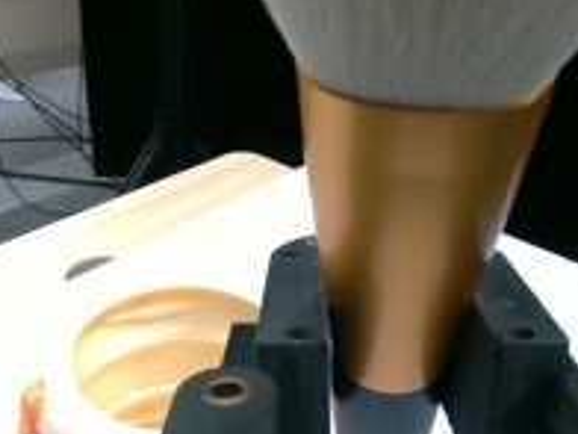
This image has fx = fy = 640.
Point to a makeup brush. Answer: <414, 187>
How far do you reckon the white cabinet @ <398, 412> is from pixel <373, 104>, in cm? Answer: no white cabinet in this image
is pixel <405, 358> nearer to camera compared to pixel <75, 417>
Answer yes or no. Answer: yes
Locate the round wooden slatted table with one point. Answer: round wooden slatted table not visible
